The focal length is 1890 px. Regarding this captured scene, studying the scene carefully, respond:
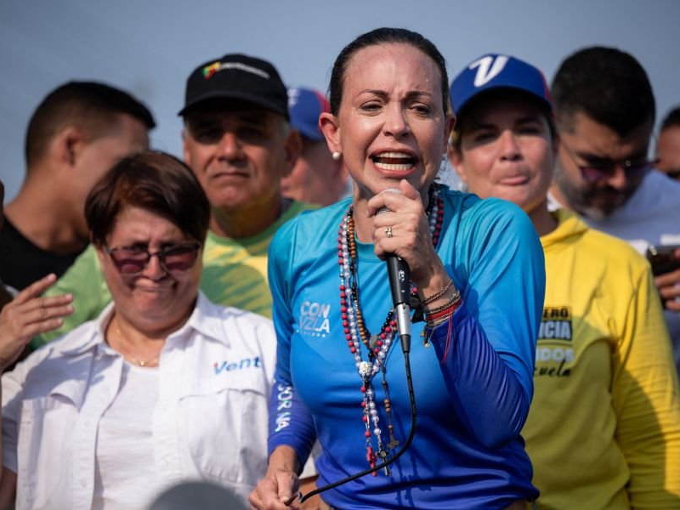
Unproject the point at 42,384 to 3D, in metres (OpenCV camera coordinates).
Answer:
(-1.28, 0.56, 8.11)

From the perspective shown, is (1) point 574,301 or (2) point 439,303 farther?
(1) point 574,301

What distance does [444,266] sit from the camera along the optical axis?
5166 mm

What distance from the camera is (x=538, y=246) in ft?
18.1

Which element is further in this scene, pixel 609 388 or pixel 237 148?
pixel 237 148

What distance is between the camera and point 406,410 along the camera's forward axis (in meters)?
5.30

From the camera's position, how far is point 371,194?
5.68 meters

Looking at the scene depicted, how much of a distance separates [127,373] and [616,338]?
2.15 m

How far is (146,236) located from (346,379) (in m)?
2.90

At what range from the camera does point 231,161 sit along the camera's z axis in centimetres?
1011

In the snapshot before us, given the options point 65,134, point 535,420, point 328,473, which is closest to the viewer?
point 328,473

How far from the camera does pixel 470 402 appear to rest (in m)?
4.85

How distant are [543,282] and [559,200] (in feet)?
16.9

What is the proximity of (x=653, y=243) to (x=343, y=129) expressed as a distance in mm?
4428

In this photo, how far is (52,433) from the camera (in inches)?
310

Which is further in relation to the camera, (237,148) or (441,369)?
(237,148)

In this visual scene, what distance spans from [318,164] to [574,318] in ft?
20.0

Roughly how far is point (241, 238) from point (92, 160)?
205 centimetres

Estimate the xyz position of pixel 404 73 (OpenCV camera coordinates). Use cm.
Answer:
(19, -53, 554)

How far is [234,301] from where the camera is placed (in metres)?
9.59

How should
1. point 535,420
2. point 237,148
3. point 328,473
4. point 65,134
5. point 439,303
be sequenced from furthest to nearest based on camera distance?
point 65,134
point 237,148
point 535,420
point 328,473
point 439,303

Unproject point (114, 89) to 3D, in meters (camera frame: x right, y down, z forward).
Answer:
(-1.50, -1.10, 12.54)

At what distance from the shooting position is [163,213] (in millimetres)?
8319
